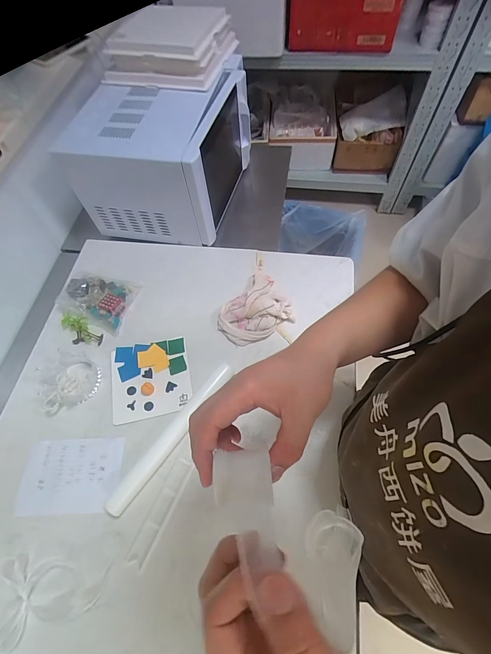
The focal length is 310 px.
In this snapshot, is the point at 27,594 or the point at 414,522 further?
the point at 27,594

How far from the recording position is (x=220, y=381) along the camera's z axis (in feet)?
2.061

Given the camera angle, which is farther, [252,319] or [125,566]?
[252,319]

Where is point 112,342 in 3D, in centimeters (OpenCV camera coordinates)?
(-30.6, 3.6, 71.6)

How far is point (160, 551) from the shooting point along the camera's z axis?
527mm

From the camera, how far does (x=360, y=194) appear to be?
1.849 meters

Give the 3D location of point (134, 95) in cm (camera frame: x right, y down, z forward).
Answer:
(-27.2, -56.7, 76.3)

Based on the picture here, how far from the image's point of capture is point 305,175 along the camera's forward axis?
1782 millimetres

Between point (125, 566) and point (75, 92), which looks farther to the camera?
point (75, 92)

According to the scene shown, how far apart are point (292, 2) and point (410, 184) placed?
1.103 meters

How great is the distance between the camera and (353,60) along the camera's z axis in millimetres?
1245

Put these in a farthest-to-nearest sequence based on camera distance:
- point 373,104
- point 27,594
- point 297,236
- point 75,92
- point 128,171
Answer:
point 373,104
point 297,236
point 75,92
point 128,171
point 27,594

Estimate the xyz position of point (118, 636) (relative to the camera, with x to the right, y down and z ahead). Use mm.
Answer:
(-194, 473, 476)

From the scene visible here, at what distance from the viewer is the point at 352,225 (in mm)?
1209

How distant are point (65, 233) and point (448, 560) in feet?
3.293

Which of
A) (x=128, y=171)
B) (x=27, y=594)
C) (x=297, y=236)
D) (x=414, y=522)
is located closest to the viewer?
(x=414, y=522)

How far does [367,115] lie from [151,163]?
1.470m

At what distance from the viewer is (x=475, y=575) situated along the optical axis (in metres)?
0.211

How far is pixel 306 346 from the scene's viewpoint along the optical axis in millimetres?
286

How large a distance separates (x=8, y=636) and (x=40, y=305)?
26.88 inches

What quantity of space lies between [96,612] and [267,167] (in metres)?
1.186

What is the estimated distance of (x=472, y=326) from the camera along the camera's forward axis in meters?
0.235

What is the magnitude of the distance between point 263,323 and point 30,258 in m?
0.692
